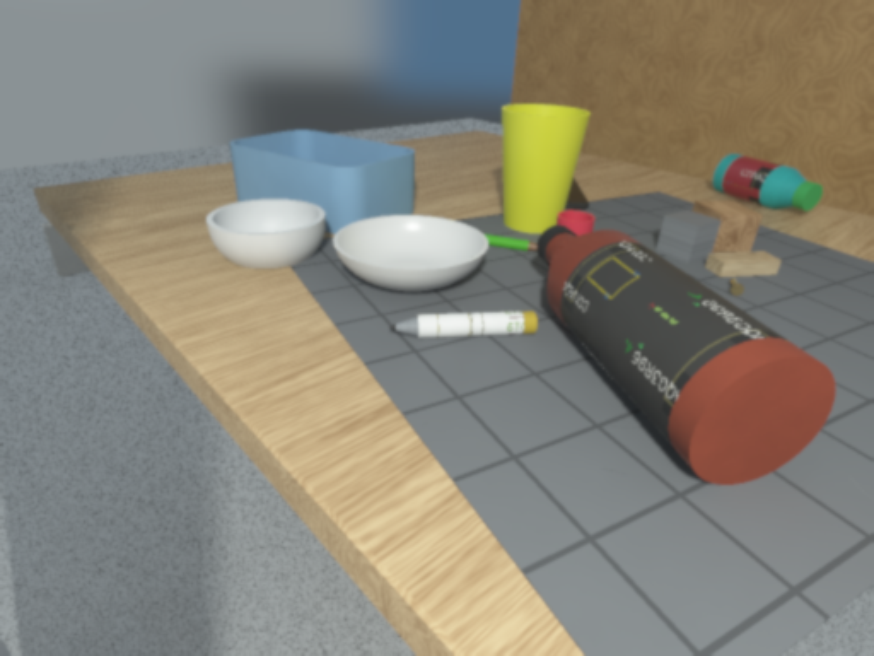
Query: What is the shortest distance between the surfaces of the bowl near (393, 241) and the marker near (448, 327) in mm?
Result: 34
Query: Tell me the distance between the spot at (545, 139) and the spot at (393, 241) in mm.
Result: 163
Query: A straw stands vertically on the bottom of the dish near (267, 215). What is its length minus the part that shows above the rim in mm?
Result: 30
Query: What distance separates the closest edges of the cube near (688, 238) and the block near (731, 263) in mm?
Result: 13
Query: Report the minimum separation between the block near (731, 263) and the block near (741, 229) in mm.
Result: 30
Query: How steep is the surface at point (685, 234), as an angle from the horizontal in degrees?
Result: 90
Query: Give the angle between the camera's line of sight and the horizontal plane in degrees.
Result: 29
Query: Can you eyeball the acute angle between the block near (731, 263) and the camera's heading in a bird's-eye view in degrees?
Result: 78
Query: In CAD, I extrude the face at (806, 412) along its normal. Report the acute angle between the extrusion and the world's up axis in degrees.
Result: 90
